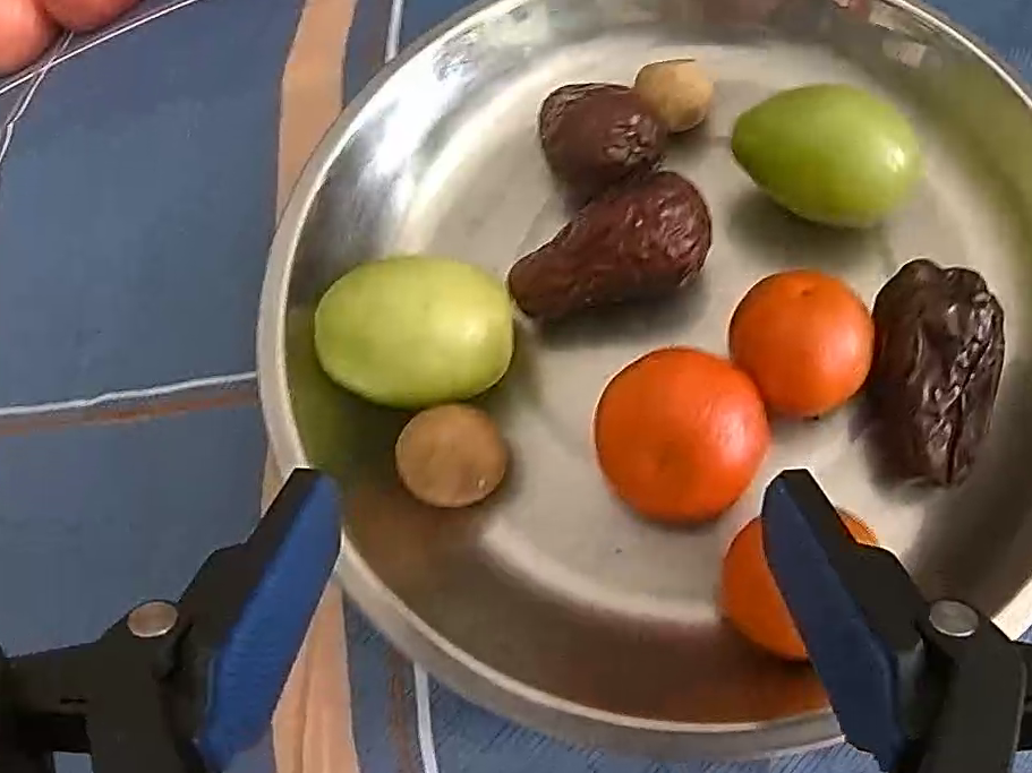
Query: To get to the steel plate seen at <437, 155>, what vertical direction in the photo does the green fruit seen at <415, 331> need to move in? Format: JSON
Result: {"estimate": "up"}
Query: Express, in the camera's frame, the shift needed to bring the green fruit seen at <415, 331> to the location of the small brown fruit seen at <451, 455>: left/right, up/down, forward/back. (Unit: cm) Count right and down and forward as positive. Format: JSON
Result: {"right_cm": 0.9, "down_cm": 2.9, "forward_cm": -0.4}
Query: For grasp planning: is the width of the small brown fruit seen at <451, 455> more than 5cm? Format: JSON
Result: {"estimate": false}
